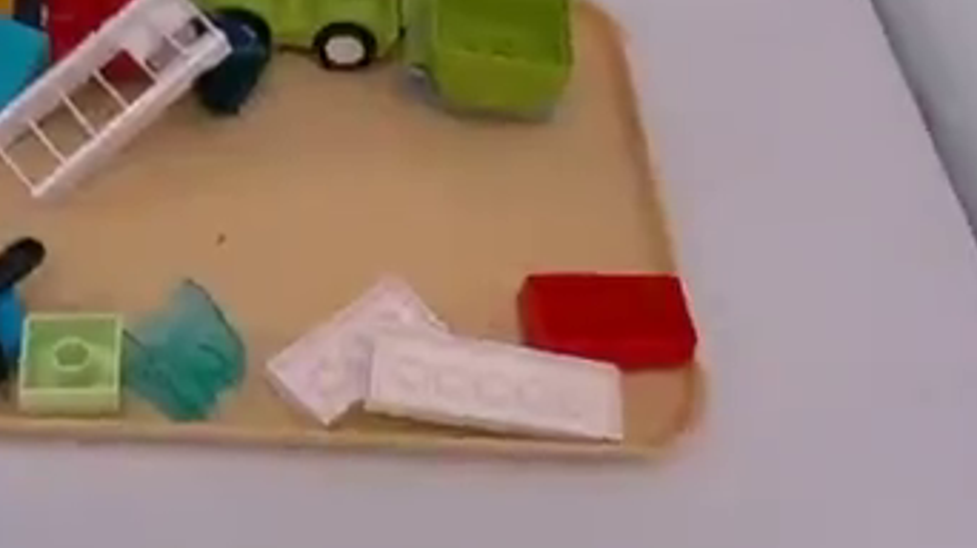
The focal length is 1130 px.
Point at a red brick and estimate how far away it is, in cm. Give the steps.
Location: (607, 318)
Edge pixels: (521, 322), (692, 322)
Span in pixels = 692 - 521 = 171 px
Physical span ≈ 6.8 cm
Depth = focal length × physical span / span in pixels = 1130 × 6.8 / 171 = 44.9 cm
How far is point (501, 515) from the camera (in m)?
0.400
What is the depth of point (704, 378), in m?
0.444
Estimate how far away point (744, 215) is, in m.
0.522
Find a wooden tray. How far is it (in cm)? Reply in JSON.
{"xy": [464, 212], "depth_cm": 48.3}
